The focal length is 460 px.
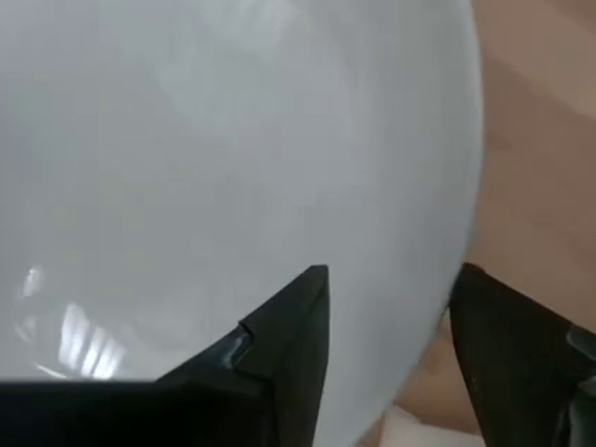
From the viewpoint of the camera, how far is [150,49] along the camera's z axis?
0.171m

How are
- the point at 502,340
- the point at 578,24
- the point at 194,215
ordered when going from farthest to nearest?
the point at 194,215 → the point at 578,24 → the point at 502,340

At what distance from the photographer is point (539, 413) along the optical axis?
0.065 metres

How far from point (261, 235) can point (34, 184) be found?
94 millimetres

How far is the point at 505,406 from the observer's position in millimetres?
76

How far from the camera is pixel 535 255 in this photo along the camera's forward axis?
0.149m

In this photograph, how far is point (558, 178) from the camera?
0.144 metres

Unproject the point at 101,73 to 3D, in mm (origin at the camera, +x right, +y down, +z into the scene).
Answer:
(-72, -56, 177)

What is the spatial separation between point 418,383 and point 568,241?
0.237 ft

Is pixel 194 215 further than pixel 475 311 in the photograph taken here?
Yes

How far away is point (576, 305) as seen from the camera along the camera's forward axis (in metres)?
0.146

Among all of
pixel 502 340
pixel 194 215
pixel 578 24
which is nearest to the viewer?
pixel 502 340

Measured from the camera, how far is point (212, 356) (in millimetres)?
66

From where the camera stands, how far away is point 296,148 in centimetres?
16.1

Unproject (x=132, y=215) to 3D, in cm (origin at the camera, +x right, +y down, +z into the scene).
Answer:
(-6.2, -0.3, 18.2)

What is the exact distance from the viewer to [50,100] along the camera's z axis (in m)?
0.184

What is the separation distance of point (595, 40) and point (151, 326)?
0.185m

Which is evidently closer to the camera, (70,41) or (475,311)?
(475,311)

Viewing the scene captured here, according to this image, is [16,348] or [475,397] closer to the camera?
[475,397]

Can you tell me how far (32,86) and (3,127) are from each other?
0.066 ft

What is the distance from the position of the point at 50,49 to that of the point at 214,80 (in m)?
0.066

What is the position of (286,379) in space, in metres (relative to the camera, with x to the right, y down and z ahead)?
(-0.001, 0.020, 0.062)

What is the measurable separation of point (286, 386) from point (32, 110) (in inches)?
6.77
